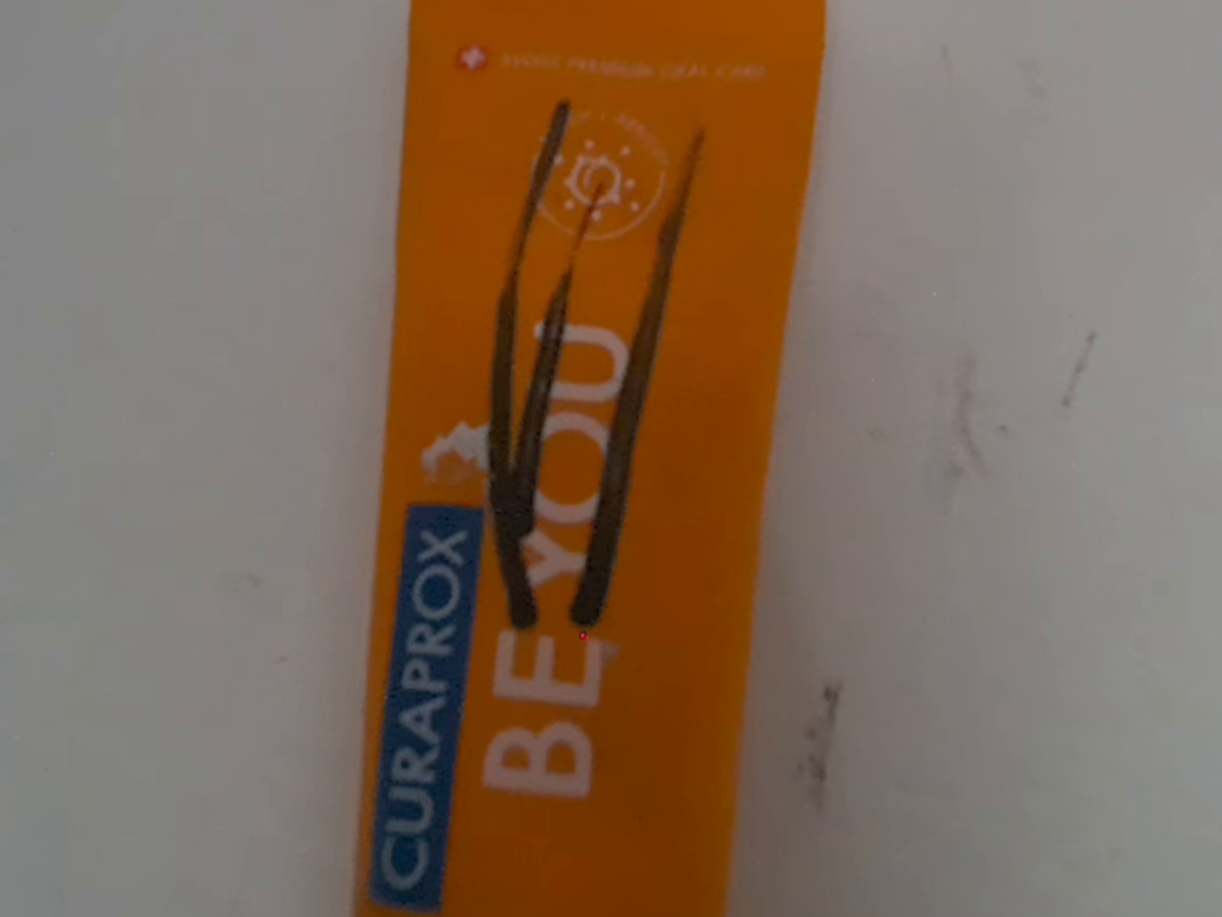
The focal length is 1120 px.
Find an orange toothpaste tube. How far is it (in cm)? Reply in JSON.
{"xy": [607, 120], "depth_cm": 11.6}
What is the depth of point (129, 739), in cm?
11.7
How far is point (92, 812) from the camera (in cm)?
11.6
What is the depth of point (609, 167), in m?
0.11
